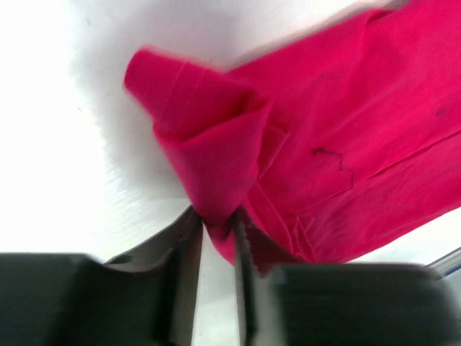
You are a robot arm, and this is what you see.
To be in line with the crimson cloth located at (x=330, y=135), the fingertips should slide 2.4 inches right.
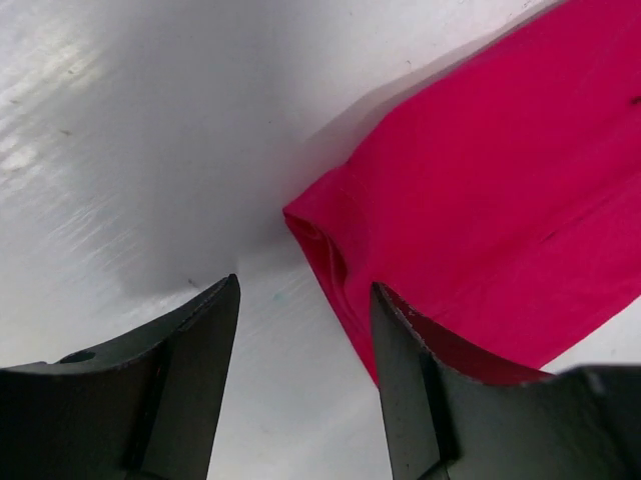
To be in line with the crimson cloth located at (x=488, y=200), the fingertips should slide 3.4 inches right.
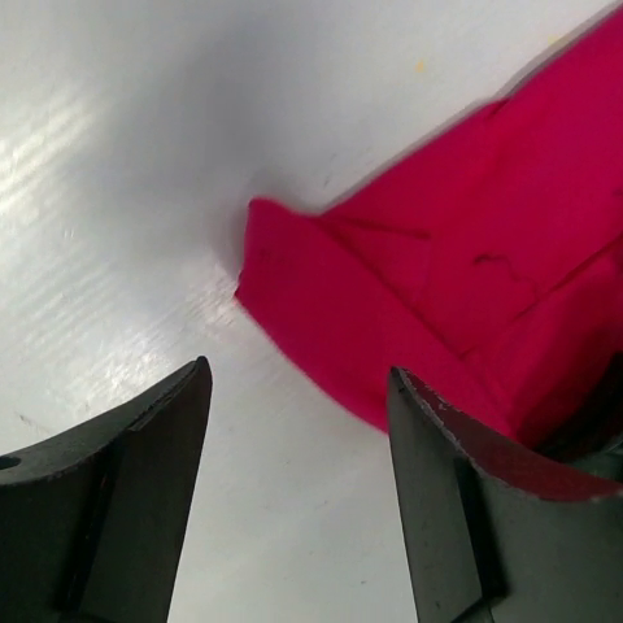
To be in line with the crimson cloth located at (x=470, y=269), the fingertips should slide 3.2 inches right.
